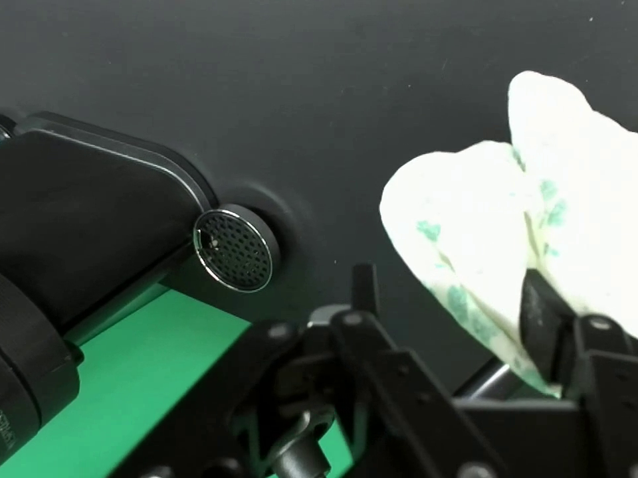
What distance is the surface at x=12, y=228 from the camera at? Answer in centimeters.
39.9

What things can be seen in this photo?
A white cloth with green marks, a black gripper, a black device with a round perforated end, a dark surface and a green area.

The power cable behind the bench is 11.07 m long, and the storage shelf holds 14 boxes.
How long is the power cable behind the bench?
11.07 m

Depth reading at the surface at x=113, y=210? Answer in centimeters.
44.4

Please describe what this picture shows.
A black gripper is at a white cloth with green marks in front of a dark surface, with a black device that has a round perforated end on the left and a bright green area below it.

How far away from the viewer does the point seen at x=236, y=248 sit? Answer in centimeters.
47.0

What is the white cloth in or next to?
The white cloth is at the black gripper's finger, in front of the dark surface.

